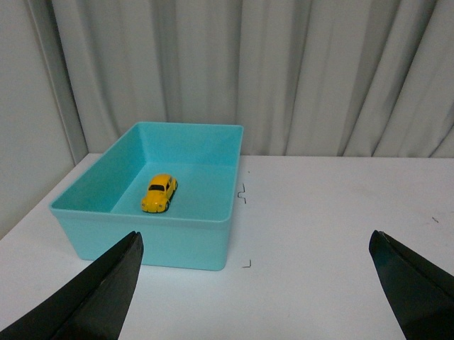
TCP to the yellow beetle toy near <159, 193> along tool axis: 33.0 cm
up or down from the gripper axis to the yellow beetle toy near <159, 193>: down
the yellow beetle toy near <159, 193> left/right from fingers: 12.4 cm to the left
